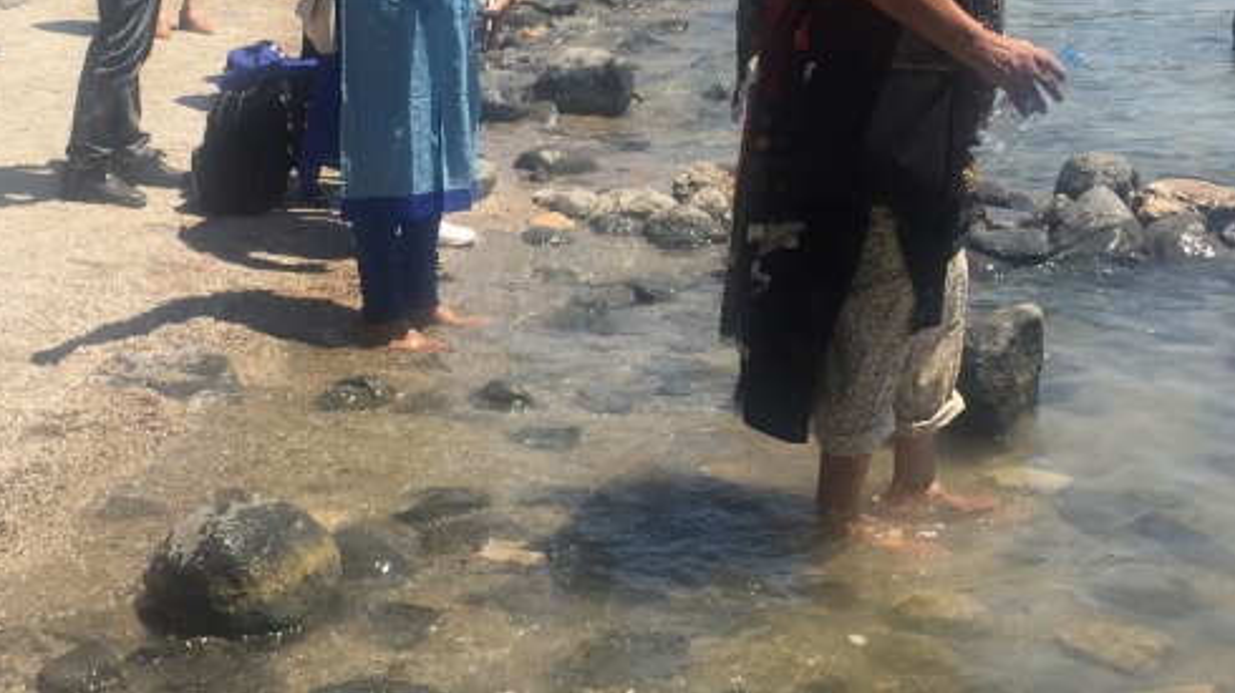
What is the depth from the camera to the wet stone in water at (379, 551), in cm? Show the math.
Opposite edges: (338, 550), (413, 557)
Physical size parallel to the image plane ≈ 16.2 cm
Apparent size = √((413 - 338)² + (557 - 550)²) = 75 px
Focal length ≈ 2050 px
Depth = focal length · physical size / apparent size = 2050 · 16.2 / 75 = 442.8 cm
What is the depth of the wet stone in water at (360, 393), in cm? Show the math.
Opposite edges: (318, 396), (396, 395)
Physical size parallel to the image plane ≈ 21.0 cm
Apparent size = √((396 - 318)² + (396 - 395)²) = 78 px
Depth = focal length · physical size / apparent size = 2050 · 21.0 / 78 = 551.9 cm
